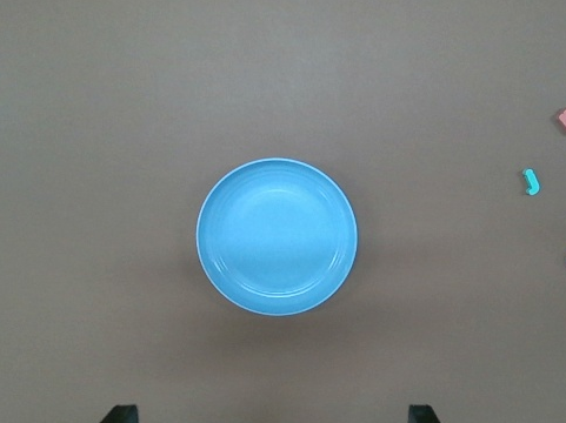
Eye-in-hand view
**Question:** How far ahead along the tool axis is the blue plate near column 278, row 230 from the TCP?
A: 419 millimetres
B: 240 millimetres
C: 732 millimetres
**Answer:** A

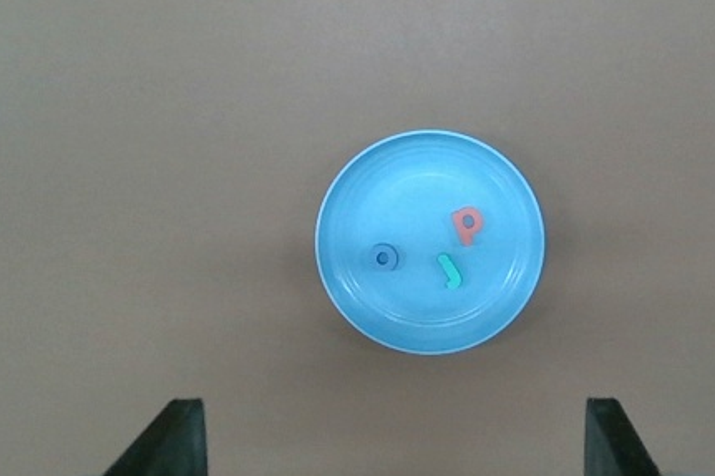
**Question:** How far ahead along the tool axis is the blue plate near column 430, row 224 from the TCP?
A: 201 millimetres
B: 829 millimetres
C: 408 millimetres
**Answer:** C

